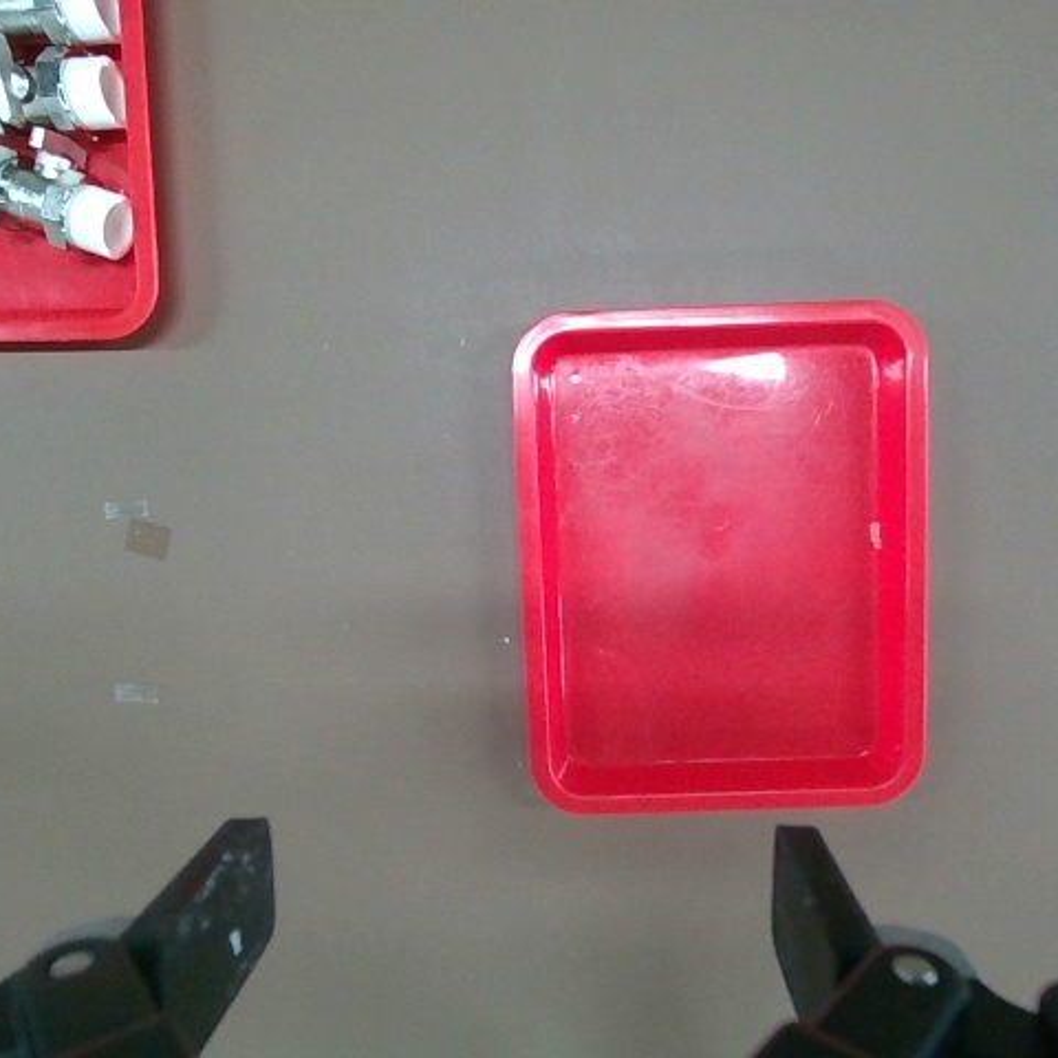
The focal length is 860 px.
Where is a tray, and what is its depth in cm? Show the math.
Location: (719, 554)
Edges: (717, 308), (737, 808)
Apparent size = √((737 - 717)² + (808 - 308)²) = 500 px
Actual size ≈ 33.3 cm
Distance = focal length × actual size / apparent size = 860 × 33.3 / 500 = 57.3 cm
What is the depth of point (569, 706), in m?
0.60
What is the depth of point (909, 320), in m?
0.54
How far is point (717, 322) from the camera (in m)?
0.55
